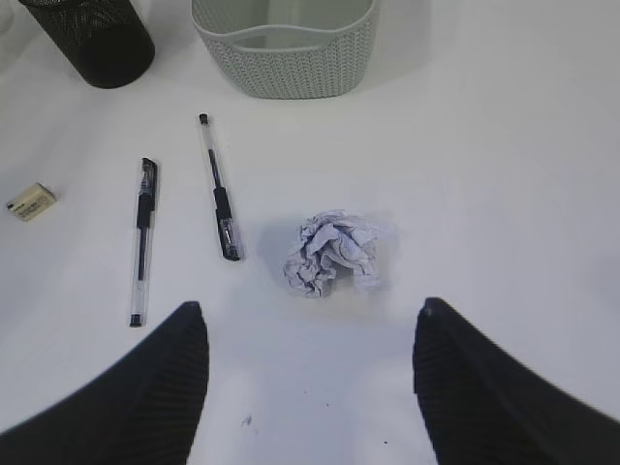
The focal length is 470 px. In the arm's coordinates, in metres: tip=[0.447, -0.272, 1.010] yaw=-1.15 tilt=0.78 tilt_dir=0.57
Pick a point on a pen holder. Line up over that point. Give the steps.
Pen holder: at (93, 38)
Going straight down, the gripper lands at: (347, 357)
Gap right in the picture ≈ -0.216 m
Gap up in the picture ≈ 0.276 m
Picture right, in the arm's axes = (cos(yaw), sin(yaw)) = (cos(-1.15), sin(-1.15)) = (0.408, -0.913)
Picture up, in the arm's axes = (-sin(yaw), cos(yaw)) = (0.913, 0.408)
Move = gap right · picture right + gap up · picture up = -0.216 · (0.408, -0.913) + 0.276 · (0.913, 0.408) = (0.164, 0.310) m
New position = tip + move = (0.447, -0.272) + (0.164, 0.310) = (0.611, 0.038) m
Length of the move = √(0.164² + 0.310²) = 0.351 m
Lined up already (within 0.02 m)? 0.351 ≥ 0.02, so no
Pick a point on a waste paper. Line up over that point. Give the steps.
Waste paper: at (332, 252)
Going straight down, the gripper lands at: (347, 357)
Gap right in the picture ≈ -0.007 m
Gap up in the picture ≈ 0.069 m
Picture right, in the arm's axes = (cos(yaw), sin(yaw)) = (cos(-1.15), sin(-1.15)) = (0.408, -0.913)
Picture up, in the arm's axes = (-sin(yaw), cos(yaw)) = (0.913, 0.408)
Move = gap right · picture right + gap up · picture up = -0.007 · (0.408, -0.913) + 0.069 · (0.913, 0.408) = (0.060, 0.035) m
New position = tip + move = (0.447, -0.272) + (0.060, 0.035) = (0.507, -0.237) m
Length of the move = √(0.060² + 0.035²) = 0.069 m
Lined up already (within 0.02 m)? 0.069 ≥ 0.02, so no
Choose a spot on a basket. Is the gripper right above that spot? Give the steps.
Basket: at (285, 57)
Going straight down, the gripper lands at: (347, 357)
Gap right in the picture ≈ -0.039 m
Gap up in the picture ≈ 0.222 m
Picture right, in the arm's axes = (cos(yaw), sin(yaw)) = (cos(-1.15), sin(-1.15)) = (0.408, -0.913)
Picture up, in the arm's axes = (-sin(yaw), cos(yaw)) = (0.913, 0.408)
Move = gap right · picture right + gap up · picture up = -0.039 · (0.408, -0.913) + 0.222 · (0.913, 0.408) = (0.187, 0.126) m
New position = tip + move = (0.447, -0.272) + (0.187, 0.126) = (0.634, -0.146) m
Length of the move = √(0.187² + 0.126²) = 0.225 m
Lined up (within 0.02 m)? 0.225 ≥ 0.02, so no
